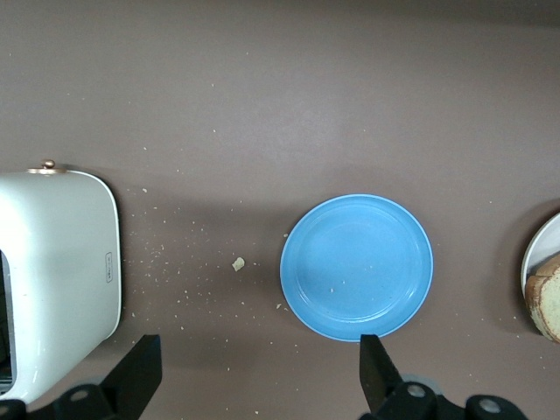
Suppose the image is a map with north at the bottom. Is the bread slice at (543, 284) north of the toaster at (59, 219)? Yes.
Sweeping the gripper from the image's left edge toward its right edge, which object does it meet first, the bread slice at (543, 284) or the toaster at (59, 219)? The toaster.
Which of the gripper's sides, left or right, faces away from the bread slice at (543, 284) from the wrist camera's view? Left.
